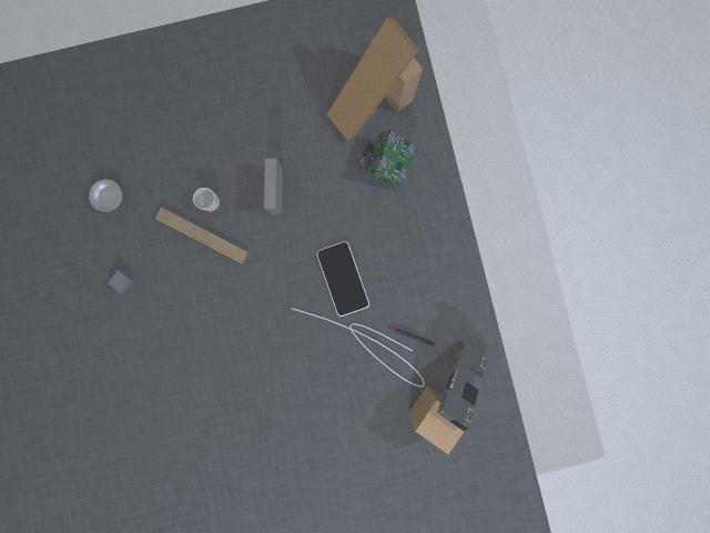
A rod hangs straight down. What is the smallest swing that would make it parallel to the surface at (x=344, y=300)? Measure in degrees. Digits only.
90
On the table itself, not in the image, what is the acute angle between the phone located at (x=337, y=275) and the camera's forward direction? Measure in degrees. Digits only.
19
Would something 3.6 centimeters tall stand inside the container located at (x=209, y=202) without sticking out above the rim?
No
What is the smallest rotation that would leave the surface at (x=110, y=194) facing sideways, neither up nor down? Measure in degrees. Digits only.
90
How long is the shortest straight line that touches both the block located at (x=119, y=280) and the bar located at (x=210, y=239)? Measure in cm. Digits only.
12.8
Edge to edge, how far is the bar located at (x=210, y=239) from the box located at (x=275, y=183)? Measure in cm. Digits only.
9.3
